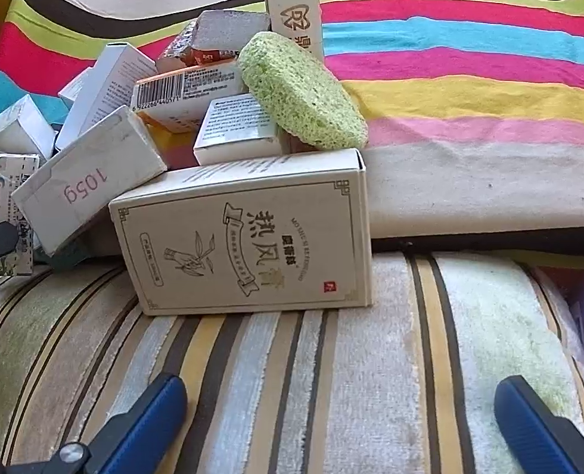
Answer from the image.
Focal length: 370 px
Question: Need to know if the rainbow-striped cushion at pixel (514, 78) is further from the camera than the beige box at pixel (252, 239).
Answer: yes

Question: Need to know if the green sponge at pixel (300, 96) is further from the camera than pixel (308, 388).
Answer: yes

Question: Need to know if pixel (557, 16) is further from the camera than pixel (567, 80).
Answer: yes

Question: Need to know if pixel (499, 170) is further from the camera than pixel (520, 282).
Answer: yes

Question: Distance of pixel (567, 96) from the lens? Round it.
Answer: 19 cm

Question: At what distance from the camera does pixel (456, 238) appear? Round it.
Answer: 17 cm

